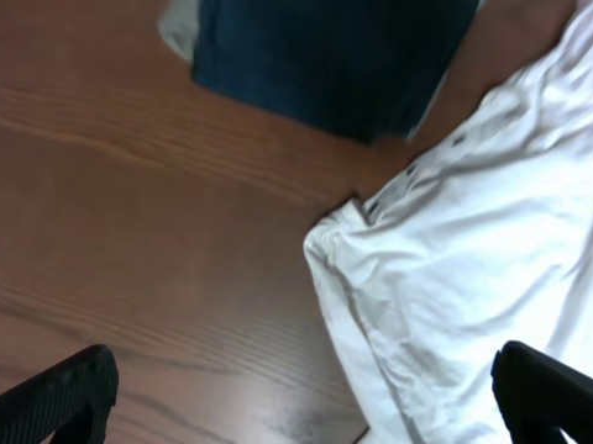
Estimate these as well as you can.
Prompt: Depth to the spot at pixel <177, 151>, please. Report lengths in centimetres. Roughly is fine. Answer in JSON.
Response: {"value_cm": 43}

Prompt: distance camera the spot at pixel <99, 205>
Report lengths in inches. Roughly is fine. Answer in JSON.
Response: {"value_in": 17}

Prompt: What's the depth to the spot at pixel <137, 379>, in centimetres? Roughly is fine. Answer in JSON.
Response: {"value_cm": 41}

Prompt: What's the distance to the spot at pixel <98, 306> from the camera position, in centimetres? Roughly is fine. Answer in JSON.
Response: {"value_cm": 42}

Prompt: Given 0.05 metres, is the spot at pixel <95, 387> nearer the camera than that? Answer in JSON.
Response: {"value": false}

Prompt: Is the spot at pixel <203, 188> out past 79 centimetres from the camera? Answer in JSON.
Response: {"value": false}

